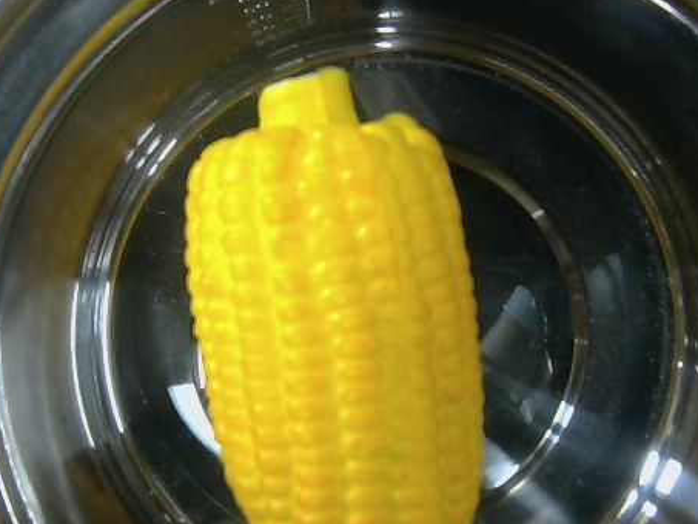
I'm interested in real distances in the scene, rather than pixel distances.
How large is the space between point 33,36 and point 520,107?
0.484 feet

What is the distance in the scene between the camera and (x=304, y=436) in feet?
0.387

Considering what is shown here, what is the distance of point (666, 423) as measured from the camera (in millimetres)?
227

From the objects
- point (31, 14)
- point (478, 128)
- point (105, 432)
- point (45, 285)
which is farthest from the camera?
point (478, 128)

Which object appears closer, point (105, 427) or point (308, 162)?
point (308, 162)

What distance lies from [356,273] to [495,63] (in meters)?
0.135

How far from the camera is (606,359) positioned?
0.243 meters

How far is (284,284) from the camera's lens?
4.60 inches

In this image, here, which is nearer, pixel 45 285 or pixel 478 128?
pixel 45 285

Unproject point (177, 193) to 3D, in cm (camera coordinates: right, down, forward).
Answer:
(-5.6, -2.3, 23.4)

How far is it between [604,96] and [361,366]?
0.141m

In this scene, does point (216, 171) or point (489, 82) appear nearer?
point (216, 171)

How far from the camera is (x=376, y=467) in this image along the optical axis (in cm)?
11.8

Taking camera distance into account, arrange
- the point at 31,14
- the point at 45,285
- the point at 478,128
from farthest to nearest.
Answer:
the point at 478,128 → the point at 45,285 → the point at 31,14

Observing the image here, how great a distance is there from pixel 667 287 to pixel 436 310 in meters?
0.136

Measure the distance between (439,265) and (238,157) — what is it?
3.9 cm

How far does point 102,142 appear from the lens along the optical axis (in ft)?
0.651

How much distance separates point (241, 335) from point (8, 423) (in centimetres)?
9.5

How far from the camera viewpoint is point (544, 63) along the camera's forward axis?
0.222 metres

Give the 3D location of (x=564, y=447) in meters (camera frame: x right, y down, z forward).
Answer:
(0.073, 0.063, 0.246)

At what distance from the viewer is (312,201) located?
0.117 m

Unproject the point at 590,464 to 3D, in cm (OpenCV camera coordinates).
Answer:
(8.0, 6.7, 23.9)

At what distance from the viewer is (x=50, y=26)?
0.159 meters
